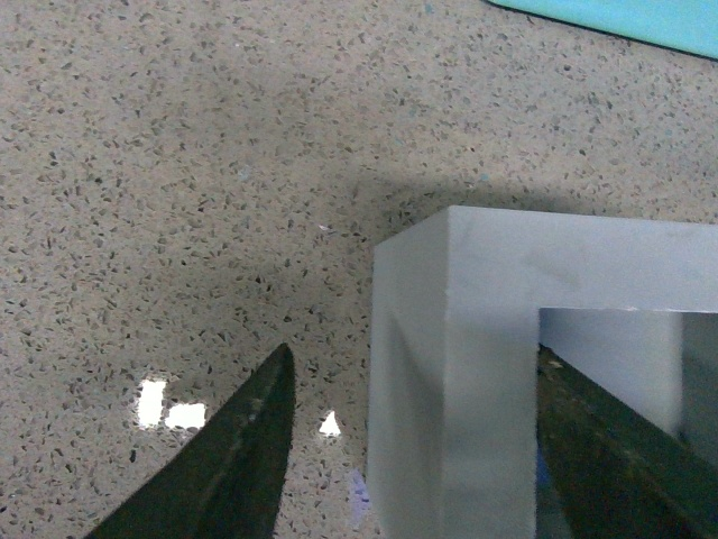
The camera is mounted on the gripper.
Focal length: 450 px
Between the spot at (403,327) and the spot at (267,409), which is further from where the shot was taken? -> The spot at (403,327)
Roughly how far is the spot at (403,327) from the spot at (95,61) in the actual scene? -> 13.8 centimeters
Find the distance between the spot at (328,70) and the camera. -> 16.7 centimeters
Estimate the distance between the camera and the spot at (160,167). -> 15.4 centimeters
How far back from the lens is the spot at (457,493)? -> 8.5 centimeters
